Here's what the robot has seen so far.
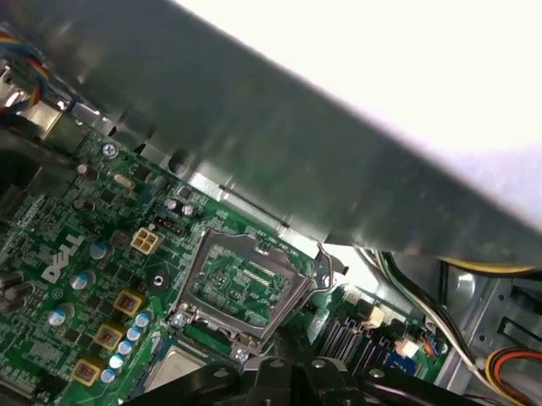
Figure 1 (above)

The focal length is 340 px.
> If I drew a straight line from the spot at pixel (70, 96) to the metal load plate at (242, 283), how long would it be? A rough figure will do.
Approx. 5 in
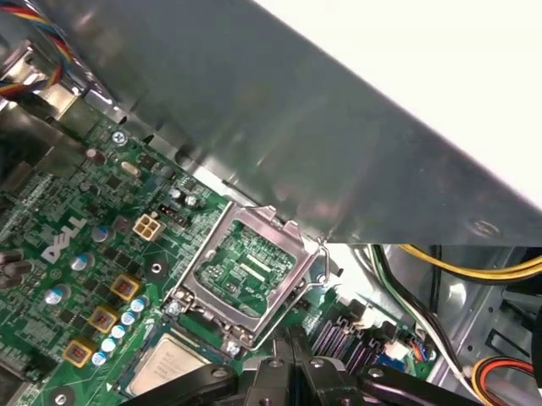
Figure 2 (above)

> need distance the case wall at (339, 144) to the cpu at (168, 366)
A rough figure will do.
Approx. 6 in
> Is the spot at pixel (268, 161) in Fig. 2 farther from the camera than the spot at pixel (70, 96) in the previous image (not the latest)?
No
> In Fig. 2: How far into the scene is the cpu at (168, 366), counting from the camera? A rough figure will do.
Approx. 6 in
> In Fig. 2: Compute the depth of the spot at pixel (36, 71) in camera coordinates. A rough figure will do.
Approx. 6 in
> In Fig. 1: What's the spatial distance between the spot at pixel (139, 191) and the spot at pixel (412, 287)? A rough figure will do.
Approx. 6 in
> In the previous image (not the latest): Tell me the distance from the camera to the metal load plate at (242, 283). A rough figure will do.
Approx. 7 in
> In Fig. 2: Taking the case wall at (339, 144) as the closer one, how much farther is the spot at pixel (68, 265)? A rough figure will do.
Approx. 4 in
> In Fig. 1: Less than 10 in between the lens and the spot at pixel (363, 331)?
Yes
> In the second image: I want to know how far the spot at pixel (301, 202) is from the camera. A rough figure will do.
Approx. 5 in
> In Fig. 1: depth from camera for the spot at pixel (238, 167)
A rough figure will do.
Approx. 4 in
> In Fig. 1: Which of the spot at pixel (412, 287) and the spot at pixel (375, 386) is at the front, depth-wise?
The spot at pixel (375, 386)
